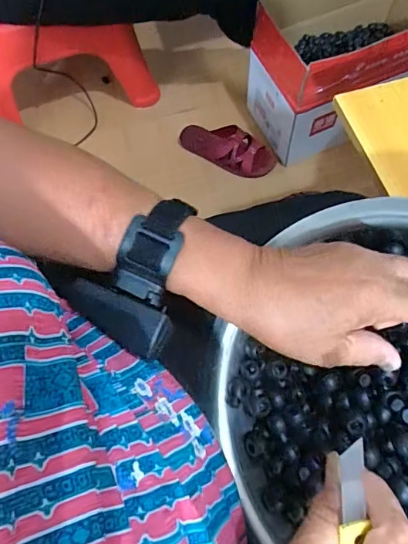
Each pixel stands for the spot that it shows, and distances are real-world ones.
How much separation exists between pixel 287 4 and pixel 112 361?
82.3cm

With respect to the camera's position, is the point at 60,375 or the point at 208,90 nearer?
the point at 60,375

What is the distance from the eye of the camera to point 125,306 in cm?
28.9

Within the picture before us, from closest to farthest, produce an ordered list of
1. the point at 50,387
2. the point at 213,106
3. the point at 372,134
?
the point at 50,387, the point at 372,134, the point at 213,106

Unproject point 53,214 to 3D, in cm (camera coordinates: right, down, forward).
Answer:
(-9.3, -3.7, 27.1)

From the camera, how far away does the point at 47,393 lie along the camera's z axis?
20.8 centimetres

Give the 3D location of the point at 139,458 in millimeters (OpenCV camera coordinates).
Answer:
(-32, 92, 243)

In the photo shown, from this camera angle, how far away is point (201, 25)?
41.32 inches

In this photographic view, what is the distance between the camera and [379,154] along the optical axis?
1.401ft

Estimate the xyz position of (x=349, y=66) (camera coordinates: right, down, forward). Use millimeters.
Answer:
(264, -371, 733)

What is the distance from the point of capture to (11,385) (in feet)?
0.606

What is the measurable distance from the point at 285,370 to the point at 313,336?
4.32 inches

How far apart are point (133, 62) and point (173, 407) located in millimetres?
843

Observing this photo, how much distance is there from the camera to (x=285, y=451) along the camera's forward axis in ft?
1.226

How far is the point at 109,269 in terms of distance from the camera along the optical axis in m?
0.296

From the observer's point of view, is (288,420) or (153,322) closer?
(153,322)

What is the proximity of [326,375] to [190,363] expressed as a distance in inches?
4.43

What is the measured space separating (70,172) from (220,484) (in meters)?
0.217

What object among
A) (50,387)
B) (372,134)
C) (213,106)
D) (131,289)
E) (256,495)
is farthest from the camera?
(213,106)

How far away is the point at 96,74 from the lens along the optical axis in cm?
101.2

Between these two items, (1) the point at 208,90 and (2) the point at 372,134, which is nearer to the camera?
(2) the point at 372,134

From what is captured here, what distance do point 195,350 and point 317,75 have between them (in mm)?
579

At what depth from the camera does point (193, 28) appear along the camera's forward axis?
1055 millimetres
